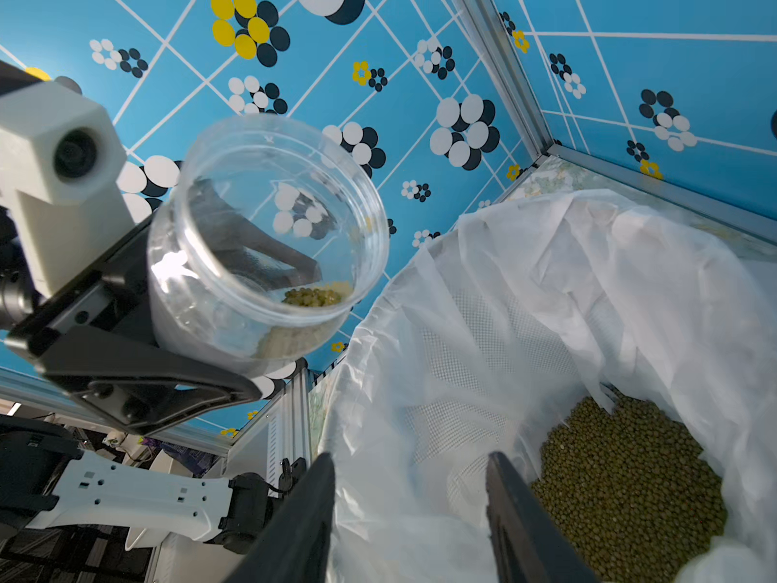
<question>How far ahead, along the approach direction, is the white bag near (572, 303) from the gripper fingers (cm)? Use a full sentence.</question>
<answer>The remaining forward travel before the fingers are even with the white bag near (572, 303) is 15.0 centimetres.</answer>
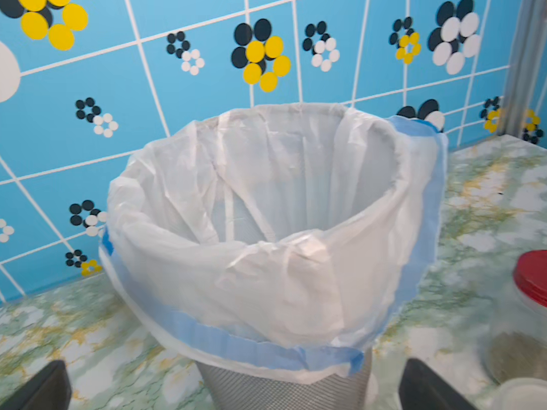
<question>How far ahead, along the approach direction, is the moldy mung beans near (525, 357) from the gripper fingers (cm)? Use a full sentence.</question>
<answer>The remaining forward travel before the fingers are even with the moldy mung beans near (525, 357) is 15.8 centimetres.</answer>
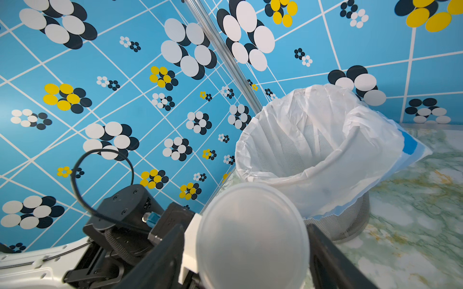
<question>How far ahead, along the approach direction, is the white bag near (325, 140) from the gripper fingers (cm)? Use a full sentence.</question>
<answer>The remaining forward travel before the fingers are even with the white bag near (325, 140) is 29.8 centimetres.</answer>
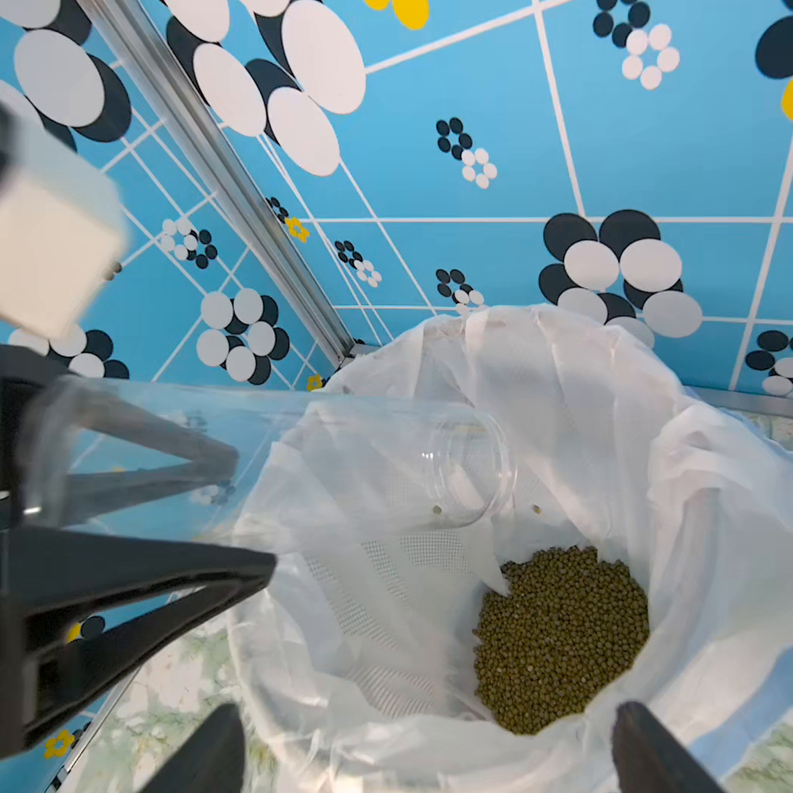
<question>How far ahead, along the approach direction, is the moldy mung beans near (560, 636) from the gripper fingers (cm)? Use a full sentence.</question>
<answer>The remaining forward travel before the fingers are even with the moldy mung beans near (560, 636) is 25.0 centimetres.</answer>
